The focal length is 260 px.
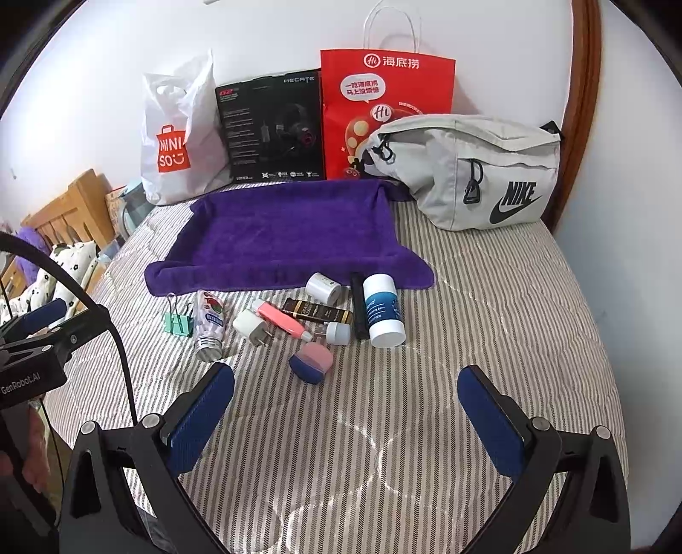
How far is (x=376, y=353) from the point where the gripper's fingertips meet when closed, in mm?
142

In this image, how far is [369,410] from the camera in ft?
0.735

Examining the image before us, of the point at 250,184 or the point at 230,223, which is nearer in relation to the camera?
the point at 230,223

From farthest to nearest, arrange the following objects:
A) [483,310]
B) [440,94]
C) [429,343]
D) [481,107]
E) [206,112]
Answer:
[481,107] → [206,112] → [440,94] → [483,310] → [429,343]

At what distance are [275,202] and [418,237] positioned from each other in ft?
0.837

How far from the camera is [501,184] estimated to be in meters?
0.325

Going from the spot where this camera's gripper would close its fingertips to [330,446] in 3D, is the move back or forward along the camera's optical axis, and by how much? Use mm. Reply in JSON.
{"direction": "forward", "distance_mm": 73}

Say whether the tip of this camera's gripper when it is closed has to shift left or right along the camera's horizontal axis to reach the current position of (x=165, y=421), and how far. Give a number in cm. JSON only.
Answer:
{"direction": "left", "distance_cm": 5.9}

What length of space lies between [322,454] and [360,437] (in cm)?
3.7

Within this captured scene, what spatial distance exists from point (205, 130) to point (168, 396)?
18.49 inches

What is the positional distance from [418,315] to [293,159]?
392 millimetres

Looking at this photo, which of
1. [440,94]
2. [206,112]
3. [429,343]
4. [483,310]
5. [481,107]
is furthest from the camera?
[481,107]

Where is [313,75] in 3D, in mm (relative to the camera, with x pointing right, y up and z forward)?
(-57, 371, 338)

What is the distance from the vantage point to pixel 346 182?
0.428 metres

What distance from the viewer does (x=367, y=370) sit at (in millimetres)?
252

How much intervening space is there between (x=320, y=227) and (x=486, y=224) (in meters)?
0.267

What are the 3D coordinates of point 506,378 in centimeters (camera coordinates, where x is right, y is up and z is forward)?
(17.3, -9.6, 23.5)

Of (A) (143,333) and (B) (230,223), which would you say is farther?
(B) (230,223)

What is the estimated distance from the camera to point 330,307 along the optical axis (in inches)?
11.56

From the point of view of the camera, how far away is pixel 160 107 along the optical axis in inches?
12.79

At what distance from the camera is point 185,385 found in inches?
9.28

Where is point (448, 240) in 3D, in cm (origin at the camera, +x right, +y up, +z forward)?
(15.8, 7.6, 38.1)

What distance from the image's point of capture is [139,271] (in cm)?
36.0

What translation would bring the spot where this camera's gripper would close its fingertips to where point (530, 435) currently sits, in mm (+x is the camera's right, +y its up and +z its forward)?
(56, -9, -73)

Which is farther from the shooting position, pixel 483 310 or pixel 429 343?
pixel 483 310

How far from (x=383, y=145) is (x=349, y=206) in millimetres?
118

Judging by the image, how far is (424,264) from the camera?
1.045ft
